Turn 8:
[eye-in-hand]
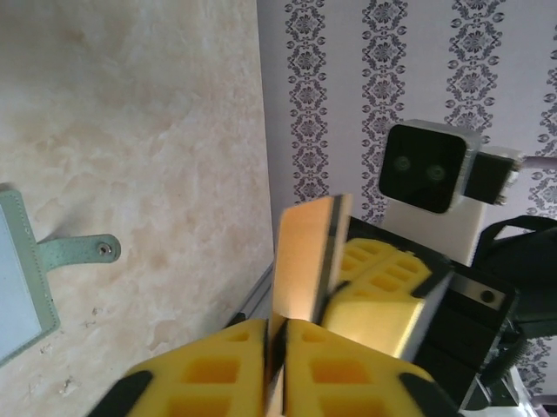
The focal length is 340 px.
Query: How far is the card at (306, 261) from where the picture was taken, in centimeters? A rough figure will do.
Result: 9
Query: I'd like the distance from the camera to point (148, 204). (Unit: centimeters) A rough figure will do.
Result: 34
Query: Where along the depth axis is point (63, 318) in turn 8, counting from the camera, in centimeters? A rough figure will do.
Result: 25
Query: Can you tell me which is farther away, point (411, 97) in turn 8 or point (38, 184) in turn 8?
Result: point (411, 97) in turn 8
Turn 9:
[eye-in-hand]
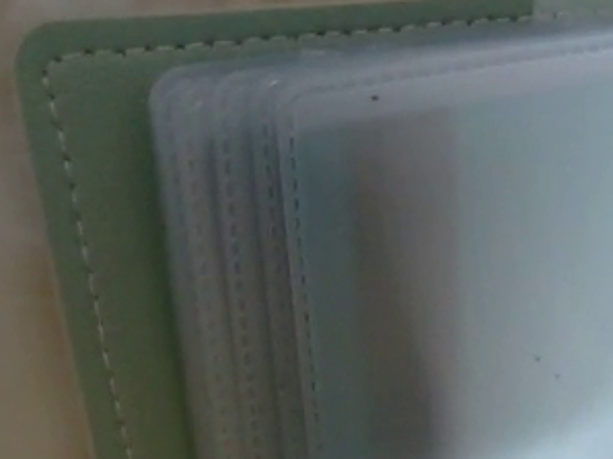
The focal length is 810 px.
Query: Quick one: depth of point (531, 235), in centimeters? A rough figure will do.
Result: 10
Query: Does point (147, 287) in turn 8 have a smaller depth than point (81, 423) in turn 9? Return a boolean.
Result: False
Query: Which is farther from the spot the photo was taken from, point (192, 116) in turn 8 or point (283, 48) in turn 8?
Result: point (283, 48) in turn 8
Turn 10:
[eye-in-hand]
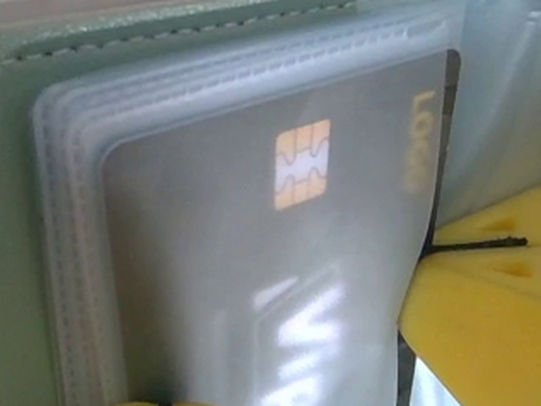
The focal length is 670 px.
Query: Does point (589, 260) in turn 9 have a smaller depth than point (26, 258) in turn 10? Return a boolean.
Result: False
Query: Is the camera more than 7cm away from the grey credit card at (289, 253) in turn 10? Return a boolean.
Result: True
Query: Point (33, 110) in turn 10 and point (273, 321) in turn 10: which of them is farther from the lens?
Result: point (273, 321) in turn 10
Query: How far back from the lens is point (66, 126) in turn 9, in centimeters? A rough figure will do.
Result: 9
